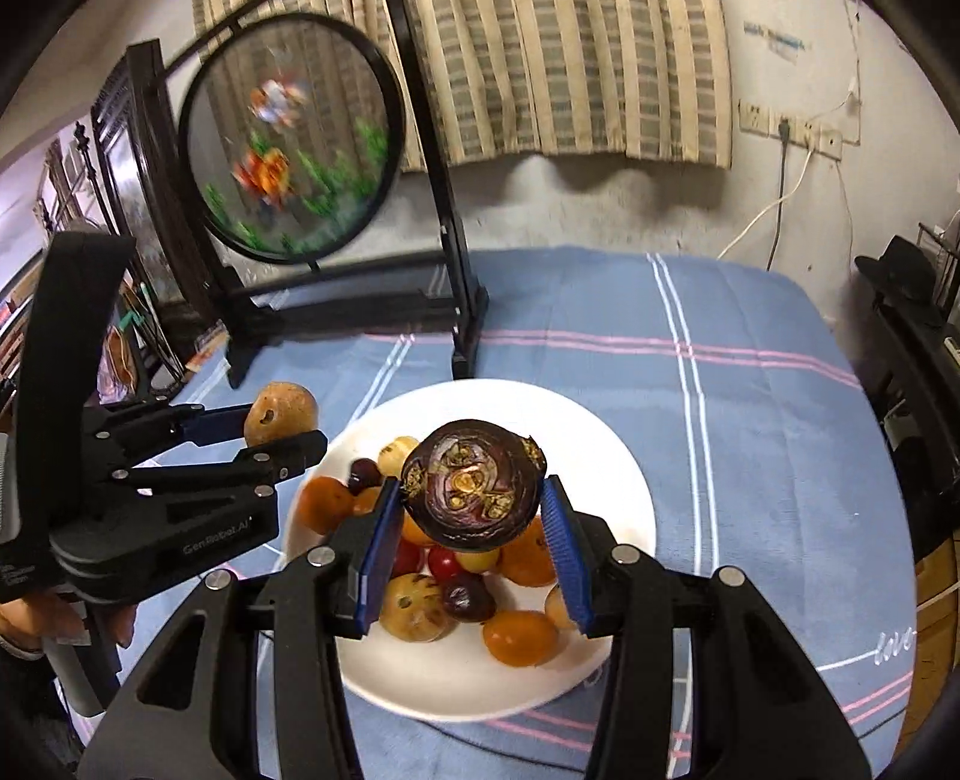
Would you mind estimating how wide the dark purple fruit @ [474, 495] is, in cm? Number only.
4.4
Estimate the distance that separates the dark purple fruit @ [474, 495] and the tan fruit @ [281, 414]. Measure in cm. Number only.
11.9
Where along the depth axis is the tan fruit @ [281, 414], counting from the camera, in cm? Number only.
16.8
